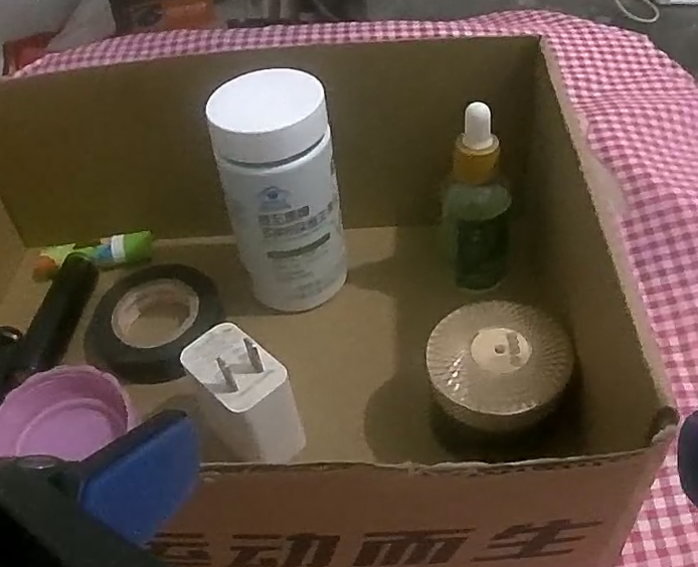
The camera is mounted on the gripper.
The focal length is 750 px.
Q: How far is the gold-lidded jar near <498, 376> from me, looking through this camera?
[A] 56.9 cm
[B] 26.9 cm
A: B
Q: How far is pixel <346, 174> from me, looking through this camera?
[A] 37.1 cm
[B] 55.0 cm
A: A
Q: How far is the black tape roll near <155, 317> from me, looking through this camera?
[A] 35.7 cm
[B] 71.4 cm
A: A
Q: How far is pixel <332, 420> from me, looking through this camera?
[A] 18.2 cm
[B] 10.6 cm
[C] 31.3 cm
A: C
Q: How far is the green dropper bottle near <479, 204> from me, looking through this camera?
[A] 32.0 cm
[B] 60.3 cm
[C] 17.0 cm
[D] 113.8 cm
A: A
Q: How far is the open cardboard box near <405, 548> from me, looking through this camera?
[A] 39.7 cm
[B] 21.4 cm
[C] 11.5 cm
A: B
